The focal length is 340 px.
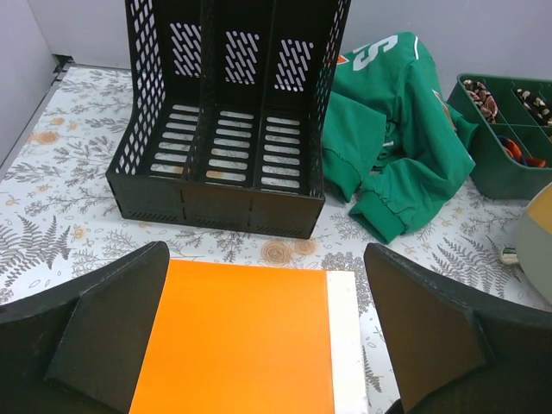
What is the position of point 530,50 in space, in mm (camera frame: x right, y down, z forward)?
(496, -302, 634)

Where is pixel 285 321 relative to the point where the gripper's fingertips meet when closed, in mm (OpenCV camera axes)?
(20, 110, 240)

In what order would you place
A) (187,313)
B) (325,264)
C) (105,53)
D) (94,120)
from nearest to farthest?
(187,313), (325,264), (94,120), (105,53)

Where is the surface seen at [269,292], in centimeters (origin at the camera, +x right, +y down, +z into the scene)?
(0.0, 9.9, 40.7)

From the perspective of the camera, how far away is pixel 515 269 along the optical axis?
0.473 meters

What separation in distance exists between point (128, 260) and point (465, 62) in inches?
29.50

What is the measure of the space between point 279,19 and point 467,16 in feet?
1.162

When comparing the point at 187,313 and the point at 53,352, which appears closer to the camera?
the point at 53,352

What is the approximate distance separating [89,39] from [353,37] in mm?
478

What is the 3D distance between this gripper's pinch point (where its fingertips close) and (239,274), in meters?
0.276

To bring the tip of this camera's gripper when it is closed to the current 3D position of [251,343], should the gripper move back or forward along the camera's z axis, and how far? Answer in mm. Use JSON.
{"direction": "forward", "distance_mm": 221}

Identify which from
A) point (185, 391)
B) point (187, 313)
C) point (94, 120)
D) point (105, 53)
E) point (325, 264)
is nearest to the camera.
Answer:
point (185, 391)

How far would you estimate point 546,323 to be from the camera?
63 millimetres

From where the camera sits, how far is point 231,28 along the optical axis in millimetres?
488

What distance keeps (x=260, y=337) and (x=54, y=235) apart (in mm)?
286

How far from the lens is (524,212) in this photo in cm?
40.9

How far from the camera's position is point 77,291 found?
0.090 meters

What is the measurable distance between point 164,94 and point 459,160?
18.23 inches

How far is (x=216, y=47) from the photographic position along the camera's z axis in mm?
508

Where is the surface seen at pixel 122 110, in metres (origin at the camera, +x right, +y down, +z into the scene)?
(-0.246, -0.167, 0.565)

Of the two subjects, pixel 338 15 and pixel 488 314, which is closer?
pixel 488 314

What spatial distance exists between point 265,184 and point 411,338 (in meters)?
0.413

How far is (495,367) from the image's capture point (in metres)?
0.065

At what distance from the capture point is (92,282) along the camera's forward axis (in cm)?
9.6

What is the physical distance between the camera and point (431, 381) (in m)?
0.091

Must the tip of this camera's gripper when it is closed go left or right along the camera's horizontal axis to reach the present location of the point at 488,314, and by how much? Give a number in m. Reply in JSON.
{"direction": "right", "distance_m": 0.048}

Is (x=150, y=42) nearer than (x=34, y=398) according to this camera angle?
No
